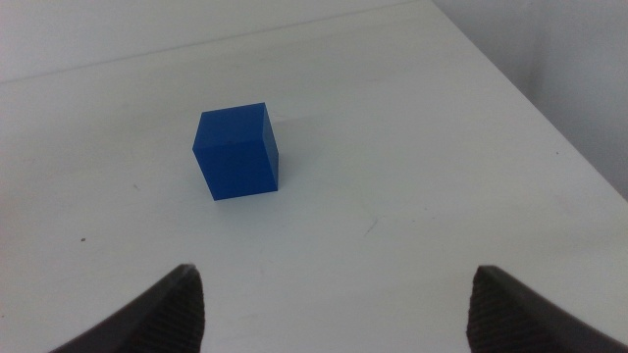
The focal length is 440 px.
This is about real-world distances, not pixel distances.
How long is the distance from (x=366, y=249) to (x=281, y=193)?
0.289 feet

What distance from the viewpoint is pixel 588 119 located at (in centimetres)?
54.1

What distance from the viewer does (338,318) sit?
0.823ft

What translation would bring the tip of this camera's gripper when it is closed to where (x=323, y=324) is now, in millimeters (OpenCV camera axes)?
(2, 50, 131)

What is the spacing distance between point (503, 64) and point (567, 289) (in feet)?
1.668

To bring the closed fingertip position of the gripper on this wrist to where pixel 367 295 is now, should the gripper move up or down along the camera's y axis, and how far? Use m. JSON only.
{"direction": "down", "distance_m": 0.036}

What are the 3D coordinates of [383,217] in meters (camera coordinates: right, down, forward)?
(0.052, 0.027, 0.306)

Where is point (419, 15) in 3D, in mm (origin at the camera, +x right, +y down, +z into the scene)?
(144, -211, 573)

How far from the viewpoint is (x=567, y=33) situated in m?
0.554

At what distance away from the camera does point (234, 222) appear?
32.6cm

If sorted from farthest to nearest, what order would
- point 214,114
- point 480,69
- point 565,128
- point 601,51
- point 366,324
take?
point 565,128
point 601,51
point 480,69
point 214,114
point 366,324

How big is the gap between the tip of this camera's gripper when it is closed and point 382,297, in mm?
147

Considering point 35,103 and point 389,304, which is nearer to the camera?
point 389,304

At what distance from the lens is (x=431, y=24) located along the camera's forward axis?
21.54 inches

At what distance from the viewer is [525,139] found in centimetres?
34.6

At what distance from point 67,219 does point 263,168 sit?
6.59 inches

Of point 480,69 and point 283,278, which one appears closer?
point 283,278

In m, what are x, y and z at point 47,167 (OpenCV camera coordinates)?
(-0.248, -0.011, 0.425)

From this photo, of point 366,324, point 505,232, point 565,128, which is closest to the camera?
point 366,324

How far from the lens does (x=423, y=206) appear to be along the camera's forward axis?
1.008 feet

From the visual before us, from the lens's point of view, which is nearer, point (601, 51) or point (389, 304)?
point (389, 304)

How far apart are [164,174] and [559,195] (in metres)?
0.306

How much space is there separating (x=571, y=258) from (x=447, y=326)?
8.6 centimetres

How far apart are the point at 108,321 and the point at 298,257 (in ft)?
0.686

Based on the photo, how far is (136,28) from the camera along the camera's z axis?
1.948 feet

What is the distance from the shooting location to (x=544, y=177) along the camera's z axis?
0.310 meters

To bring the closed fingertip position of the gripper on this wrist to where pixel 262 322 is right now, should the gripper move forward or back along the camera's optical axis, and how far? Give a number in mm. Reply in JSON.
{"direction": "forward", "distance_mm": 138}
